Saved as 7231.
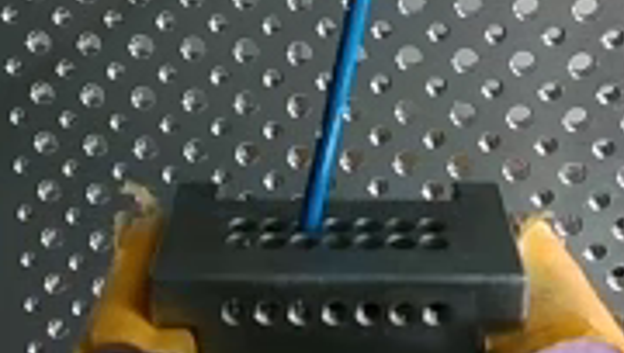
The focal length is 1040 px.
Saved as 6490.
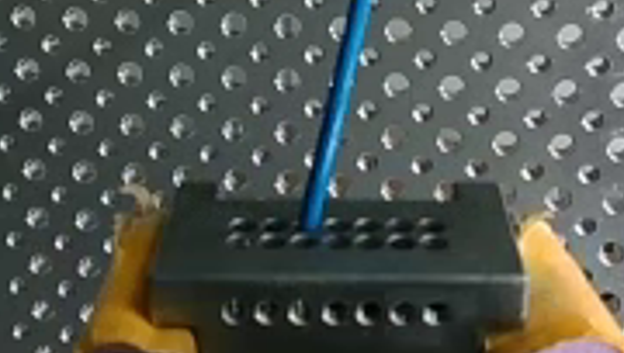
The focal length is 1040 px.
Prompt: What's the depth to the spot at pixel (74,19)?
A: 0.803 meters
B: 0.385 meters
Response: B

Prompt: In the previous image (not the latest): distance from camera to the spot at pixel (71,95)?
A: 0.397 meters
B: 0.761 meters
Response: A

